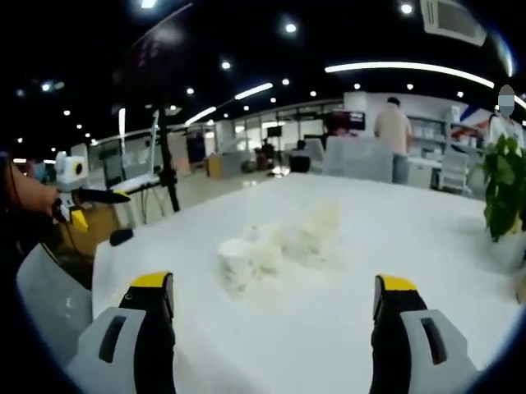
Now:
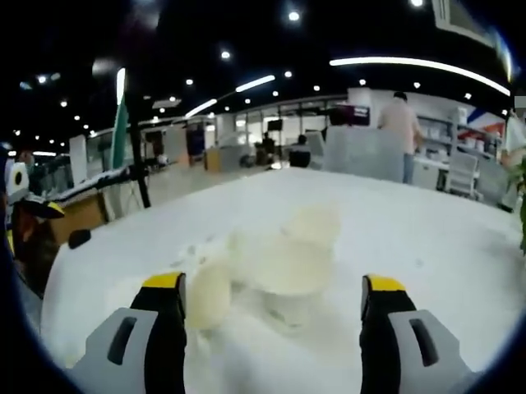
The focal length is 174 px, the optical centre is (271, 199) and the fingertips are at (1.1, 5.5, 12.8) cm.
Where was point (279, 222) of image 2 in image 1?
[288, 222]
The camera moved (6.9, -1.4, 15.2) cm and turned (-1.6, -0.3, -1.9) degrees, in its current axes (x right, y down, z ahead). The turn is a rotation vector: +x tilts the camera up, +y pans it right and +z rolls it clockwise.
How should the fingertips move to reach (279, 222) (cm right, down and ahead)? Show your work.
Match in image 1: (288, 222)
Lens distortion: small
With the camera's turn undone = (288, 222) rotated by (1.6, 0.3, 1.9) degrees = (288, 218)
Parallax in x = 288 - 279 = 9 px, too small to triangulate
Depth by eye ~ 38.4 cm
Right of the camera ~ 1.9 cm
Down from the camera ~ 5.0 cm
Offset = (right, down, depth) - fingertips = (1.9, 5.0, 38.4) - (1.1, 5.5, 12.8) = (0.8, -0.5, 25.6) cm
Would the fingertips close on that exact spot? no
